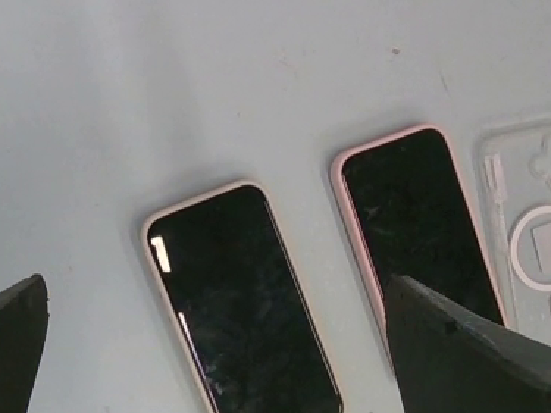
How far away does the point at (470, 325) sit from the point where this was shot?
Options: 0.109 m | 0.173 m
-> 0.109 m
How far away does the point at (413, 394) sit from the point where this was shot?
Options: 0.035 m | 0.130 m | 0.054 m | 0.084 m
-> 0.130 m
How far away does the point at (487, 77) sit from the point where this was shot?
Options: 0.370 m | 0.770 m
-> 0.370 m
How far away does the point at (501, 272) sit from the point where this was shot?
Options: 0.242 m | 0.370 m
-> 0.370 m
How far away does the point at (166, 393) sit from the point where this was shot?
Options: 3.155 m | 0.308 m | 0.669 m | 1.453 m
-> 0.308 m
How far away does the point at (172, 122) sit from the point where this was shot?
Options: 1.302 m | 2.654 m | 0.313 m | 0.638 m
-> 0.313 m
